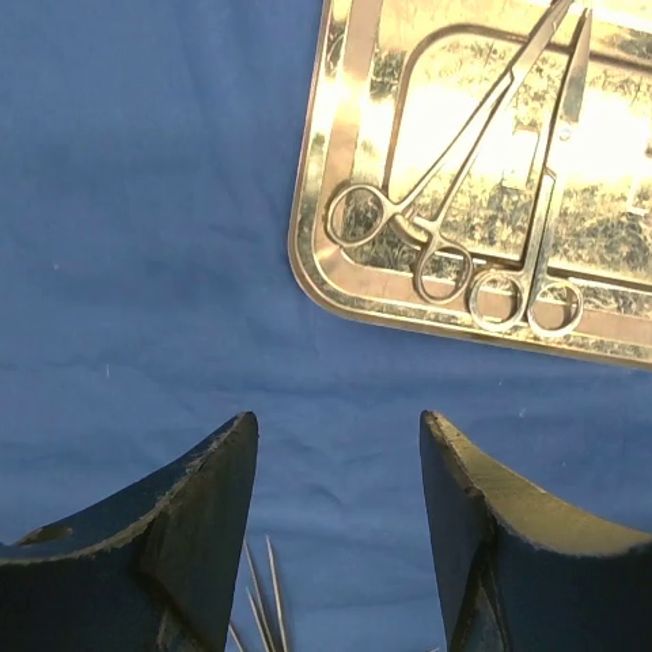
> Horizontally speaking, is the cloth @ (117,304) right of the tool tip? Answer yes or no.
no
> The tray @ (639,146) is on the left or the right of the end effector?
right
> Robot, how far forward along the tool axis is the cloth from your fingertips, in centimetres? Just the number.
8.8
> How far is the tray beyond where the jaws currently end, along the gripper axis, in centimetres? Just the number.
13.2
